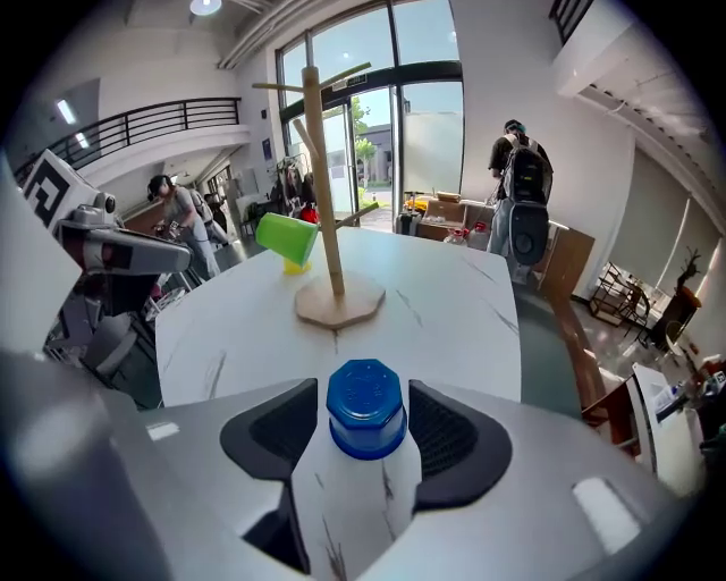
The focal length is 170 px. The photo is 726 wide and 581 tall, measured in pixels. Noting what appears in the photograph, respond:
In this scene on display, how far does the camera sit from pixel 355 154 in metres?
2.48

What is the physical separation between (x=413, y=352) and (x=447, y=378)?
53 millimetres

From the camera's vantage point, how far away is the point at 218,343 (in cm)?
23.3

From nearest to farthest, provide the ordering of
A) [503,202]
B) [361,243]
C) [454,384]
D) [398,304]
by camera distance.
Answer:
[454,384], [398,304], [361,243], [503,202]

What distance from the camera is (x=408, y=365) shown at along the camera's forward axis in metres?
0.20

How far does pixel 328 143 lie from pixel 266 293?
3616mm

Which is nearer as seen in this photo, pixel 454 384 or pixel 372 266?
pixel 454 384

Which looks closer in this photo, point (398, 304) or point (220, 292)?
point (398, 304)

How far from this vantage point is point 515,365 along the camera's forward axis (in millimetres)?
173

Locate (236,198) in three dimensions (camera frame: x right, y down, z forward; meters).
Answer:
(-3.391, -2.653, 3.645)

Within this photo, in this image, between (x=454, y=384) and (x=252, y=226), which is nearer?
(x=454, y=384)

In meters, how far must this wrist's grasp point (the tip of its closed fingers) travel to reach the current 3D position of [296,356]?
0.14

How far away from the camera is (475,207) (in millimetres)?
1558

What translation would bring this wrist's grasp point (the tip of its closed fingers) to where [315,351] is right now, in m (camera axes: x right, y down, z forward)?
(-0.056, 0.021, 0.115)

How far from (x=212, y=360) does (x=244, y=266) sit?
0.36 meters

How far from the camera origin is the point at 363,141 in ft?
7.73

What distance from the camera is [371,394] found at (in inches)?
3.97

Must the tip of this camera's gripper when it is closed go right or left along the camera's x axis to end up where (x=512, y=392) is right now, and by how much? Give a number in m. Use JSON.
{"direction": "right", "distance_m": 0.184}

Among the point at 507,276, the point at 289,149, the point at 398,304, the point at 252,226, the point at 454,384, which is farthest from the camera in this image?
the point at 252,226

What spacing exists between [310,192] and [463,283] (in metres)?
3.30

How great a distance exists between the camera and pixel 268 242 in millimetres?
217

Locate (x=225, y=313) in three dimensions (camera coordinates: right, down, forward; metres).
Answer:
(-0.279, 0.035, 0.294)

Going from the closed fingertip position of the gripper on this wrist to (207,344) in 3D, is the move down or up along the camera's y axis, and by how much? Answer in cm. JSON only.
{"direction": "down", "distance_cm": 3.0}

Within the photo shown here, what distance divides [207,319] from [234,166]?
226.76 inches

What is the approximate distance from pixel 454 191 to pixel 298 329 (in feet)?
9.35

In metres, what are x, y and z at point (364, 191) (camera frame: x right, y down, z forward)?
(0.043, -1.960, 2.907)

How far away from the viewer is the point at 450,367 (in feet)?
0.62
